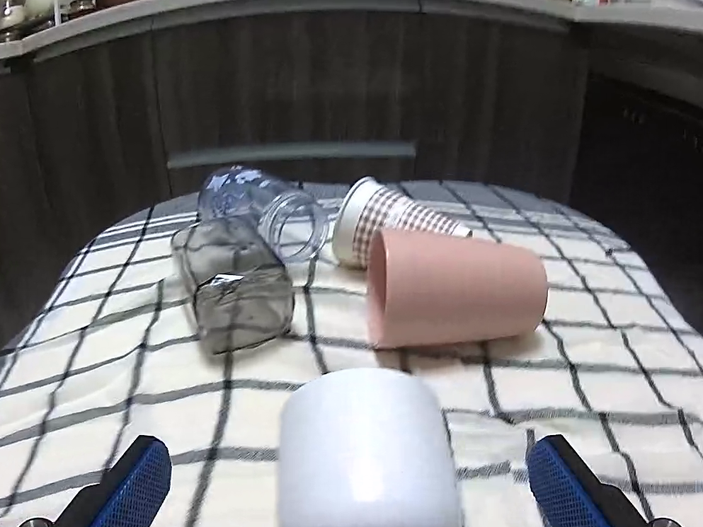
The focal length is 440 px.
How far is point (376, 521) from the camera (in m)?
0.116
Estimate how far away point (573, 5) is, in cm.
70.3
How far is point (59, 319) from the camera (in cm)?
29.8
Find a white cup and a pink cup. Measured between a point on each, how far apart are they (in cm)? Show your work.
White cup: at (368, 504), depth ≈ 11.8 cm
Pink cup: at (435, 290), depth ≈ 23.6 cm
Difference across the image ≈ 8.0 cm
Depth difference = 23.6 - 11.8 = 11.8 cm
Total distance = √(difference across the image² + depth difference²) = √(8.0² + 11.8²) = 14.3 cm
